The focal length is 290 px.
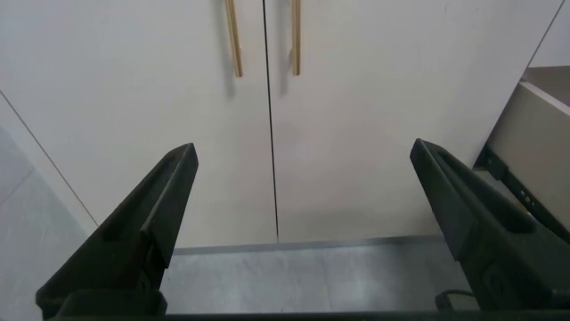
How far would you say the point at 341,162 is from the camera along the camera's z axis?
49.7cm

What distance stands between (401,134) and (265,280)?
18.35 inches

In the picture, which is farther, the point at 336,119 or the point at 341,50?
the point at 336,119

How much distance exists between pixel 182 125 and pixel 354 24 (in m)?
0.273

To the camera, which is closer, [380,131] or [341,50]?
[341,50]

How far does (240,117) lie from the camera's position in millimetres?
425

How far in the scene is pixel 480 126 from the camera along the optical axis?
1.525ft

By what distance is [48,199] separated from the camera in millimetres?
478

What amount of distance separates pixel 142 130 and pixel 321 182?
305mm

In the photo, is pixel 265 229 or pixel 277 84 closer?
pixel 277 84

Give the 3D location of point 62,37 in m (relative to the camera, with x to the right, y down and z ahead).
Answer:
(-0.262, -0.149, 0.342)

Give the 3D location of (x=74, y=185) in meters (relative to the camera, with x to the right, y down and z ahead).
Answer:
(-0.354, 0.037, 0.489)

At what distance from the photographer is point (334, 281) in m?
0.697

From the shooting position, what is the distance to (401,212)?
0.601 meters

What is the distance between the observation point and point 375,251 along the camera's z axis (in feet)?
2.454

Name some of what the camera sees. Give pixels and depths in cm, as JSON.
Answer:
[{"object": "cabinet doors", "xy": [266, 116], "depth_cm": 42.6}]

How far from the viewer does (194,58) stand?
0.364 m

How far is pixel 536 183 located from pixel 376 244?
0.381 m
